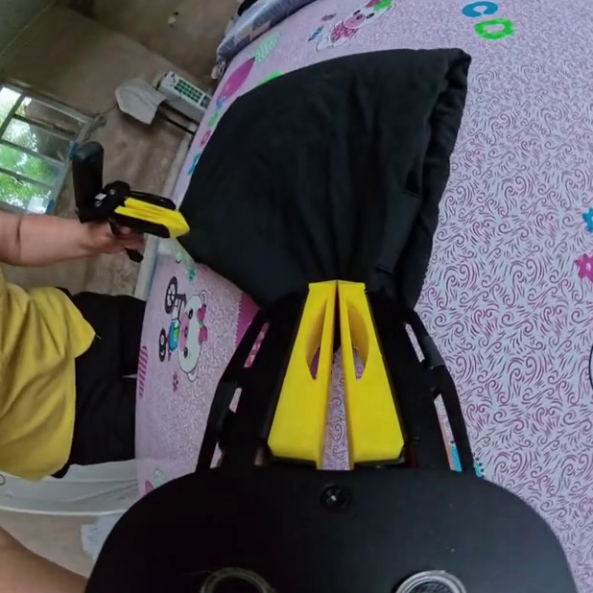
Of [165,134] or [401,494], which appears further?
[165,134]

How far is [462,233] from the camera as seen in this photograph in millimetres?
163

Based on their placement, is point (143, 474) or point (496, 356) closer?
point (496, 356)

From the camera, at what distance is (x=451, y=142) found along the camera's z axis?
0.561 feet

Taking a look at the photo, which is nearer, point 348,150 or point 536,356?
point 536,356

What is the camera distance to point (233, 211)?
0.28m

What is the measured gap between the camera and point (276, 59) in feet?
1.44

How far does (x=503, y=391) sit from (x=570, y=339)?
5.3 centimetres

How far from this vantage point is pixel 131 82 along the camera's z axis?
1.96m

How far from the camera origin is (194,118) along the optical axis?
251.9 cm

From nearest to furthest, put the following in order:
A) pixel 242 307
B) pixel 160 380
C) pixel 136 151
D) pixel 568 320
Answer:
1. pixel 568 320
2. pixel 242 307
3. pixel 160 380
4. pixel 136 151

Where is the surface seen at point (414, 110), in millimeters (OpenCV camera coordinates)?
(89, -147, 169)

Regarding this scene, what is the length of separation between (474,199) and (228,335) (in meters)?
0.29

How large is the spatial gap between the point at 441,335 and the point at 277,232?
15.9 cm

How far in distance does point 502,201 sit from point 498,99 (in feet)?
0.34

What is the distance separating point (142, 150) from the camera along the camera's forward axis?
7.842 feet

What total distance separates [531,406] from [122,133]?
11.105ft

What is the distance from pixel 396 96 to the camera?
0.586ft

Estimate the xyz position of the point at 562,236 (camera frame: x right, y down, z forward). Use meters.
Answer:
(0.166, -0.037, 0.114)

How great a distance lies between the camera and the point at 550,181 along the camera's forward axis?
0.12m

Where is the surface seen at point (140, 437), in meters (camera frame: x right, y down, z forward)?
(-0.356, 0.311, 0.513)

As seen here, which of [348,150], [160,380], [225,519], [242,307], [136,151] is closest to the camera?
[225,519]

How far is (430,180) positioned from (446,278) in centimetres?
7.5
